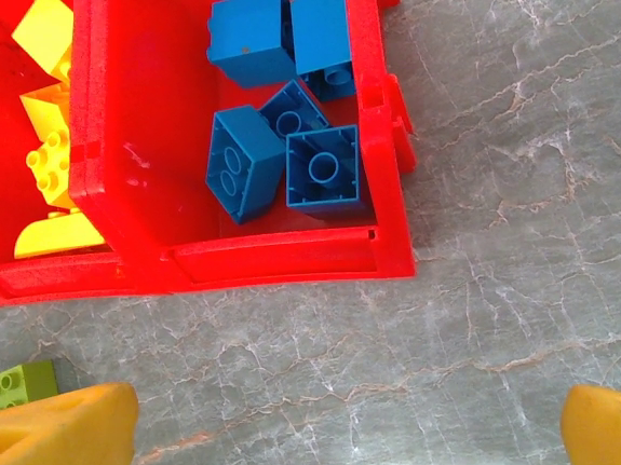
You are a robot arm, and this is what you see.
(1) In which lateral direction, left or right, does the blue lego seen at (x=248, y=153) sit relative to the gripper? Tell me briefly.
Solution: Hmm, left.
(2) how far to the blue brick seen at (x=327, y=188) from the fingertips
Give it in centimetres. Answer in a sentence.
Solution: It measures 11 centimeters.
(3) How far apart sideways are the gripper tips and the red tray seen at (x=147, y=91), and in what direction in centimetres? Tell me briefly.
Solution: Probably 9 centimeters left.
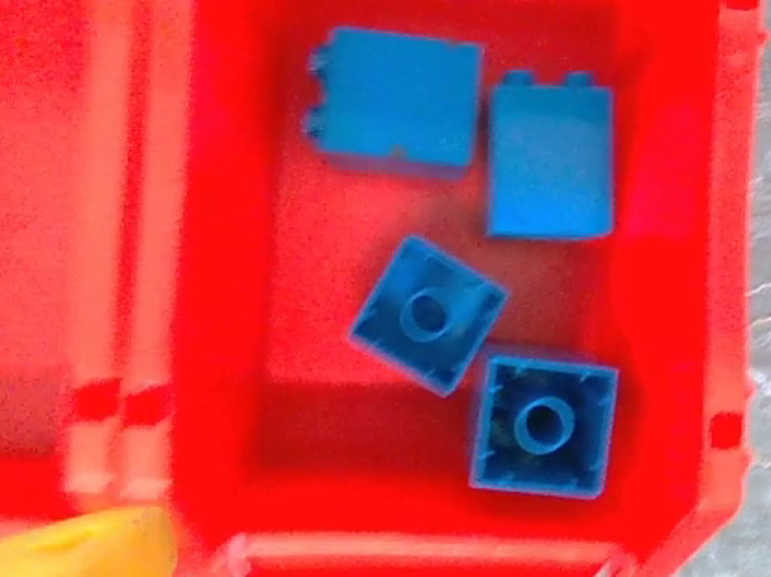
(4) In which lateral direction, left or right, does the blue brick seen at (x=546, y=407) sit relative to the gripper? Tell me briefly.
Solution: Hmm, right.
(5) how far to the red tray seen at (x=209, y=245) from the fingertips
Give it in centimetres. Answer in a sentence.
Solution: It measures 9 centimeters.
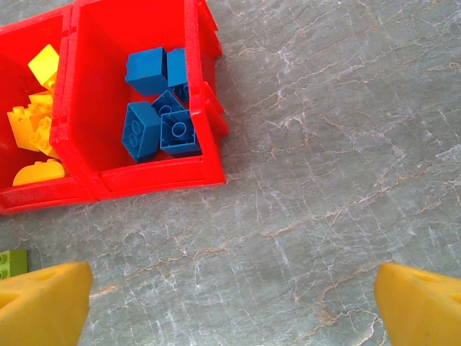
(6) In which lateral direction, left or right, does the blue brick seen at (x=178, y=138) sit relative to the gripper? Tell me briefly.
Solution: Hmm, left.
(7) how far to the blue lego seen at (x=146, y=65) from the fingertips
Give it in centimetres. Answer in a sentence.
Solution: It measures 24 centimeters.
